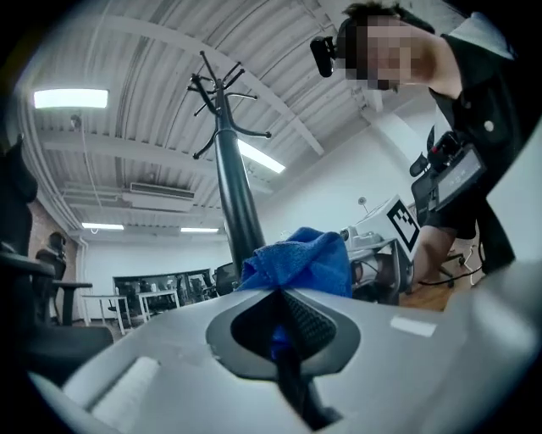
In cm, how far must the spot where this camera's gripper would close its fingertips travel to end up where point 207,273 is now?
527.7

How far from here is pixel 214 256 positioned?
4974 mm

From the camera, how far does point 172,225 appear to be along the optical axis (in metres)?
3.867

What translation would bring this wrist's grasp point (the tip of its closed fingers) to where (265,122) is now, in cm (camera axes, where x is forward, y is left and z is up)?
(188.1, 19.8, 186.3)

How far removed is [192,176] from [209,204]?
131.2cm

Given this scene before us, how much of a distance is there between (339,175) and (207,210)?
12.456ft

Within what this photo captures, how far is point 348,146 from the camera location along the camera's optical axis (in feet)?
7.856

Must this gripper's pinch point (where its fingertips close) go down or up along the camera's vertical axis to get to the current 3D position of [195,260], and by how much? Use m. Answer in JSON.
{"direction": "down", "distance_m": 1.418}

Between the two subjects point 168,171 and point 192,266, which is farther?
point 192,266

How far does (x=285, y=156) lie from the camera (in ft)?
9.664

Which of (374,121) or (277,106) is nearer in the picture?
(277,106)

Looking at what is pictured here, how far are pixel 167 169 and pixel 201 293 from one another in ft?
14.925

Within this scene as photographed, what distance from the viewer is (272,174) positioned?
11.177 feet

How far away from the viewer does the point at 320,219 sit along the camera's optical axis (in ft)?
9.362

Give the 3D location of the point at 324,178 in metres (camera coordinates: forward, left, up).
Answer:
(2.774, -1.123, 1.004)

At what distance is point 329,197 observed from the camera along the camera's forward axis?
2721 millimetres

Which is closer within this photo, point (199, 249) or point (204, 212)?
point (204, 212)

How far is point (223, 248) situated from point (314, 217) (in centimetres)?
405.4

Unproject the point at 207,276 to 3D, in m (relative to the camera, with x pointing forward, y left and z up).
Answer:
(4.124, 2.456, -1.981)

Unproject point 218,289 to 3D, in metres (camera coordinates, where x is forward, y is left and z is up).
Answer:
(1.856, 0.929, -1.102)

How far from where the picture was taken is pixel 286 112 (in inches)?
65.52

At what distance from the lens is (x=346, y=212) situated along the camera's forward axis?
2503 millimetres

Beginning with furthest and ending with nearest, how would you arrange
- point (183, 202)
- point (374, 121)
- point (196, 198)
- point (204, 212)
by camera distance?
point (204, 212) → point (196, 198) → point (183, 202) → point (374, 121)

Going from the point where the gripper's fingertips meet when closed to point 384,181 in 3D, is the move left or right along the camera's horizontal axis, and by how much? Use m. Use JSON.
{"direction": "right", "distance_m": 2.095}

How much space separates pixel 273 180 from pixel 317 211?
5.243 ft

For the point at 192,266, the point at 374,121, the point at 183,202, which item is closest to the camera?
the point at 374,121

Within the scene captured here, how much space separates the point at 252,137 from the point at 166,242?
14.140 ft
